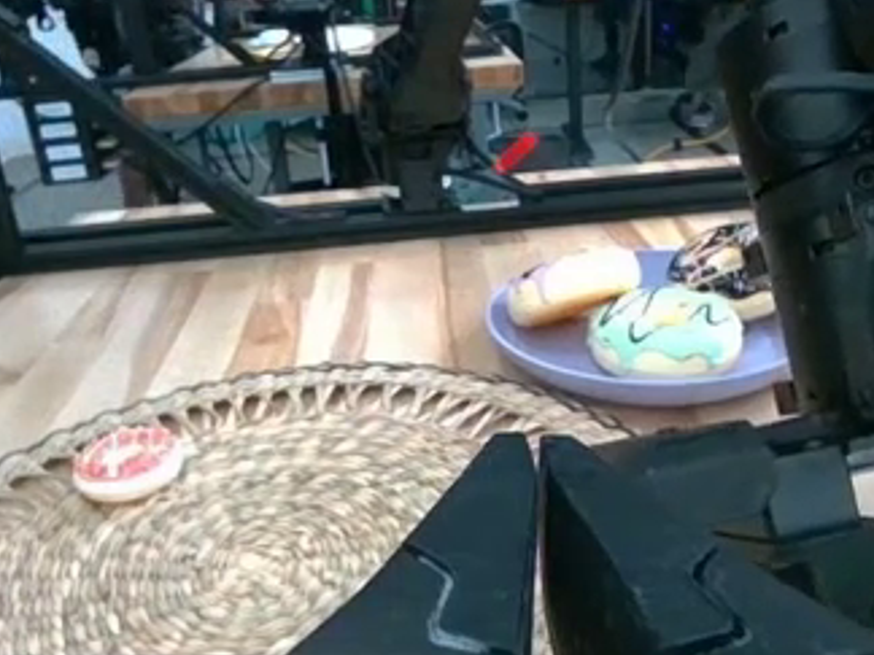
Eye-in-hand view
the purple plate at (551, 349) offset from the fingertips along pointing direction	0.382 m
